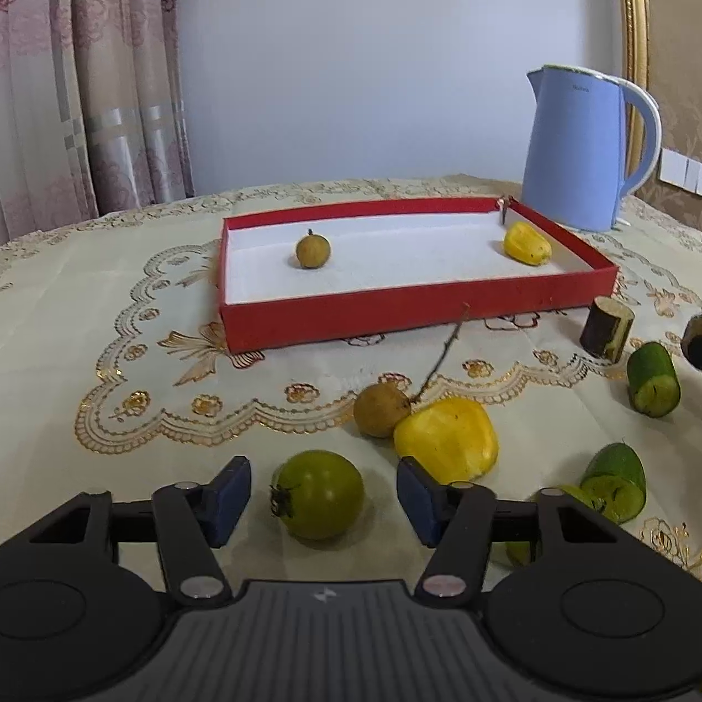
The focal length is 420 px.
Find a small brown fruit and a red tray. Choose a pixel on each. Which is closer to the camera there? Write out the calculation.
Small brown fruit: at (312, 251), depth ≈ 33.0 cm
Red tray: at (416, 309), depth ≈ 25.7 cm
Compare the depths: 25.7 < 33.0
Closer: red tray
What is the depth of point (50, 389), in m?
0.233
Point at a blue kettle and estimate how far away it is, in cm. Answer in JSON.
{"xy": [582, 148], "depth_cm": 41.6}
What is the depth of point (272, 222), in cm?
38.8
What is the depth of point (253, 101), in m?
1.045
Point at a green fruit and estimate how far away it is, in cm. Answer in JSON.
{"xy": [320, 494], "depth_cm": 13.0}
